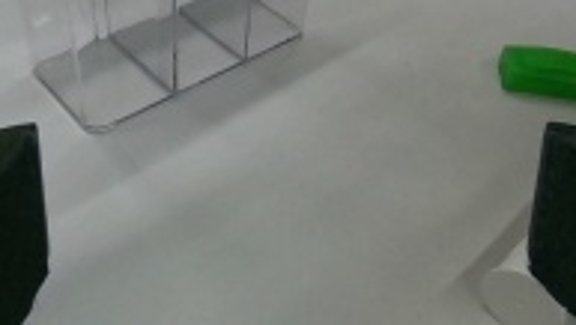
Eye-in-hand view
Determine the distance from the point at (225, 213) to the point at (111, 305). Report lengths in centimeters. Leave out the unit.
6
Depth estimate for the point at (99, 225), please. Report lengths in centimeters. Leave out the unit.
24
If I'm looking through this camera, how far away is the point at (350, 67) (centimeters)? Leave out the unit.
32
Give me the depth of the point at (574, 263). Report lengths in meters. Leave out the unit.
0.09
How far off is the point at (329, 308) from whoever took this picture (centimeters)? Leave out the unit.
22
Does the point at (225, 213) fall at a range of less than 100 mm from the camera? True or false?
False.
